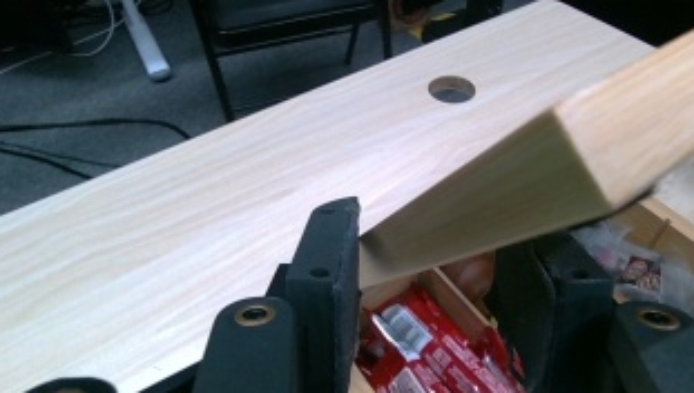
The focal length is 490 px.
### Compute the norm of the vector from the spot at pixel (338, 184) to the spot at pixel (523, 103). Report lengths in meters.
Approximately 0.215 m

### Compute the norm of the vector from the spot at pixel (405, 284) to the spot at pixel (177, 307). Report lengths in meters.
Approximately 0.170 m

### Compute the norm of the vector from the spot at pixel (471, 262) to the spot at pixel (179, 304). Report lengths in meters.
Approximately 0.207 m

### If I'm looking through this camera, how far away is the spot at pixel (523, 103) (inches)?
Approximately 19.1 in

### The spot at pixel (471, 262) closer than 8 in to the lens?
Nope

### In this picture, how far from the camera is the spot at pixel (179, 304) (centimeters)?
Approximately 35.0 cm

